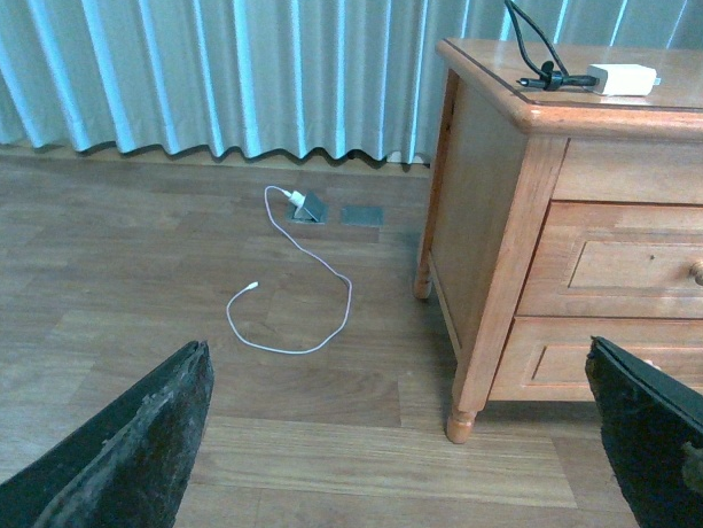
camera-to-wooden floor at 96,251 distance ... 111.1 centimeters
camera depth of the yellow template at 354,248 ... not in frame
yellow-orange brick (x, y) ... not in view
